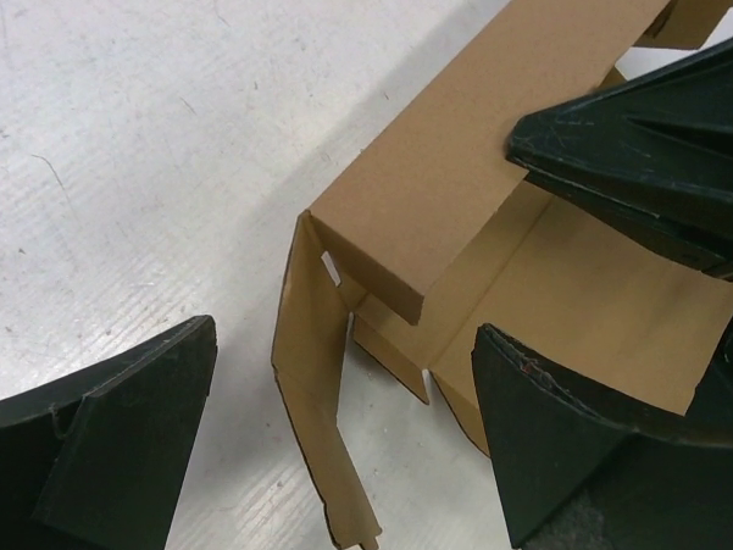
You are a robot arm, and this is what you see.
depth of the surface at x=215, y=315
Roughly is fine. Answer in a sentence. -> The surface at x=215, y=315 is at a depth of 0.22 metres.
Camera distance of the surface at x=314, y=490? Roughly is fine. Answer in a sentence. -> The surface at x=314, y=490 lies at roughly 0.22 metres from the camera.
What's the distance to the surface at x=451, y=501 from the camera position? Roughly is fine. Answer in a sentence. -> In this image, the depth of the surface at x=451, y=501 is roughly 0.24 metres.
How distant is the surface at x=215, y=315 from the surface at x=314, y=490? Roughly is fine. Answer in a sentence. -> The segment joining the surface at x=314, y=490 and the surface at x=215, y=315 has a length of 0.09 metres.
